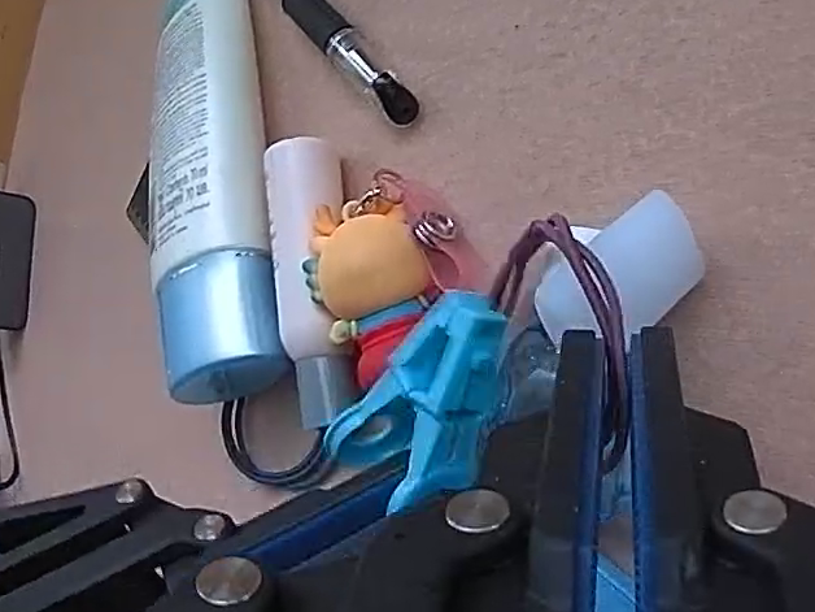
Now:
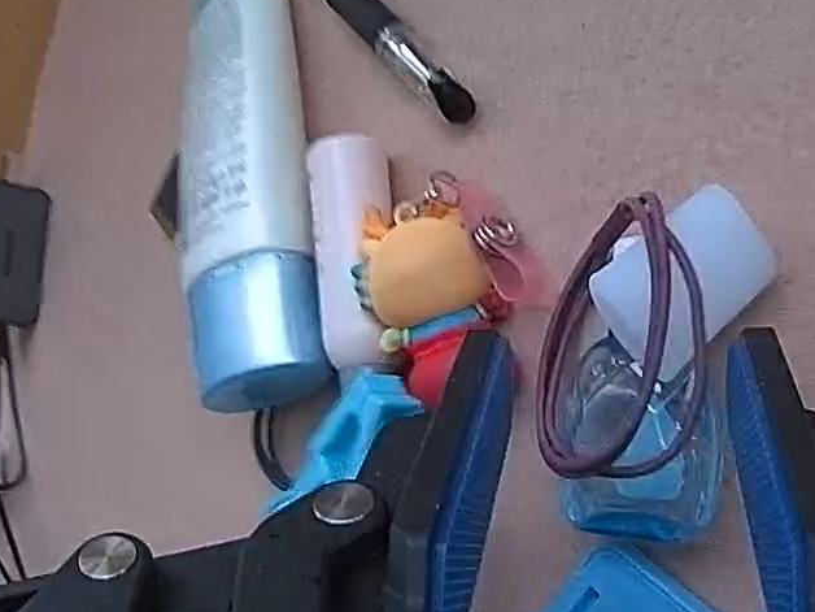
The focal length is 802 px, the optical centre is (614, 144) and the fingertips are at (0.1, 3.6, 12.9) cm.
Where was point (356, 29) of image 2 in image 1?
[309, 35]
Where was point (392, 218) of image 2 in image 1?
[340, 216]
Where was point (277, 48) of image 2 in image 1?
[237, 55]
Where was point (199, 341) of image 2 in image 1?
[166, 336]
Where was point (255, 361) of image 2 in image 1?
[217, 354]
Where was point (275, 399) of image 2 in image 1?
[242, 390]
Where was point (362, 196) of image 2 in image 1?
[314, 196]
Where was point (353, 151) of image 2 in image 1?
[306, 152]
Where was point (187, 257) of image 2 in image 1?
[155, 257]
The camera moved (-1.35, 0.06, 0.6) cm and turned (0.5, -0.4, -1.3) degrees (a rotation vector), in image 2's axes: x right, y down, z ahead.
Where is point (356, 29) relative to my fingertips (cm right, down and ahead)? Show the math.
Same point in image 1: (309, 35)
Lens distortion: too large to triangulate
Depth ≈ 20.5 cm
Right of the camera ≈ -6.9 cm
Down from the camera ≈ -3.1 cm
From the fingertips = (right, down, depth) - fingertips = (-6.9, -3.1, 20.5) - (0.1, 3.6, 12.9) = (-7.0, -6.7, 7.6) cm
Between the fingers? no
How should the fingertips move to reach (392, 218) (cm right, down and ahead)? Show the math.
Same point in image 1: (340, 216)
Lens distortion: too large to triangulate
Depth ≈ 17.7 cm
Right of the camera ≈ -5.1 cm
Down from the camera ≈ 1.7 cm
From the fingertips = (right, down, depth) - fingertips = (-5.1, 1.7, 17.7) - (0.1, 3.6, 12.9) = (-5.2, -1.9, 4.8) cm
Between the fingers? no
